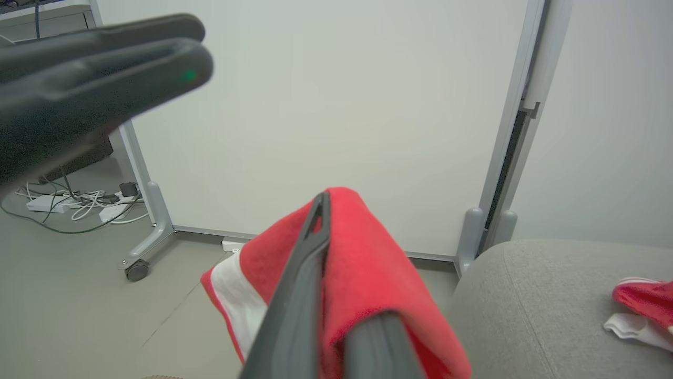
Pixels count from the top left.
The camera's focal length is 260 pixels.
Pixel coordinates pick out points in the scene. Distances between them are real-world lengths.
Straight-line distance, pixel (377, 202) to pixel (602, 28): 56.7 cm.
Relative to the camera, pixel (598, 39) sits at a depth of 44.5 cm.
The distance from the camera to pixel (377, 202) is 69.7 cm.
